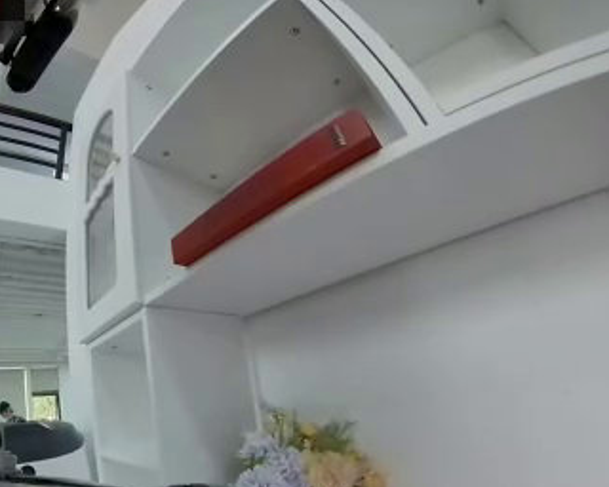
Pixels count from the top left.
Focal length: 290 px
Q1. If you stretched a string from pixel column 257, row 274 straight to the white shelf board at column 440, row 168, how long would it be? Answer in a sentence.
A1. Taking depth into account, pixel column 257, row 274 and the white shelf board at column 440, row 168 are 24.9 cm apart.

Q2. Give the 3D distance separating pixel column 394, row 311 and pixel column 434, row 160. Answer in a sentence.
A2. Between pixel column 394, row 311 and pixel column 434, row 160, the distance is 25.8 cm.

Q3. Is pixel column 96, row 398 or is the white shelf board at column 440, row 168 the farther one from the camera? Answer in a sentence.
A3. Comparing how far pixel column 96, row 398 and the white shelf board at column 440, row 168 are from the camera, the farther is pixel column 96, row 398.

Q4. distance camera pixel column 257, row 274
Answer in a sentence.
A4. Pixel column 257, row 274 sits 40.2 cm from the camera.

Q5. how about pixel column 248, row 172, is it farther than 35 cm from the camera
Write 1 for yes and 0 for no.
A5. 1

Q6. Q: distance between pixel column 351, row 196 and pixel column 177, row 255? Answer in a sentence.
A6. distance from pixel column 351, row 196 to pixel column 177, row 255 is roughly 21.0 cm

